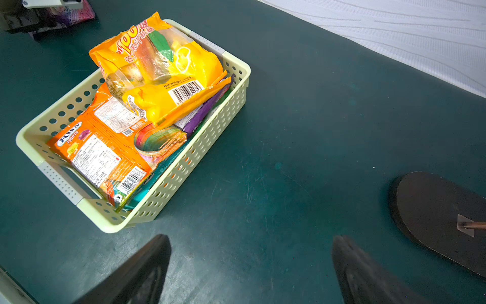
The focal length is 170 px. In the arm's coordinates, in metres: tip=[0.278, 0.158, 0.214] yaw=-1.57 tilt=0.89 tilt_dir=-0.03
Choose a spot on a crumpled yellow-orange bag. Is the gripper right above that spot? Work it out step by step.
Crumpled yellow-orange bag: at (163, 76)
Spot straight below the gripper: (243, 237)
Error right in the image ≈ -0.125 m
Error up in the image ≈ 0.201 m
Image right, in the arm's axes = (cos(yaw), sin(yaw)) = (cos(-1.57), sin(-1.57)) = (0.001, -1.000)
Image up, in the arm's axes = (-sin(yaw), cos(yaw)) = (1.000, 0.001)
Move = error right × image right + error up × image up = -0.125 × (0.001, -1.000) + 0.201 × (1.000, 0.001) = (0.201, 0.125) m
Goal = tip + move = (0.278, 0.158) + (0.201, 0.125) = (0.479, 0.283) m
Length of the move = √(0.201² + 0.125²) = 0.237 m
Lined up (within 0.02 m)? 0.237 ≥ 0.02, so no
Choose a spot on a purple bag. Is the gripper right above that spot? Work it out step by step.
Purple bag: at (207, 105)
Spot straight below the gripper: (243, 237)
Error right in the image ≈ -0.065 m
Error up in the image ≈ 0.187 m
Image right, in the arm's axes = (cos(yaw), sin(yaw)) = (cos(-1.57), sin(-1.57)) = (0.001, -1.000)
Image up, in the arm's axes = (-sin(yaw), cos(yaw)) = (1.000, 0.001)
Move = error right × image right + error up × image up = -0.065 × (0.001, -1.000) + 0.187 × (1.000, 0.001) = (0.187, 0.065) m
Goal = tip + move = (0.278, 0.158) + (0.187, 0.065) = (0.465, 0.223) m
Length of the move = √(0.187² + 0.065²) = 0.198 m
Lined up (within 0.02 m)? 0.198 ≥ 0.02, so no
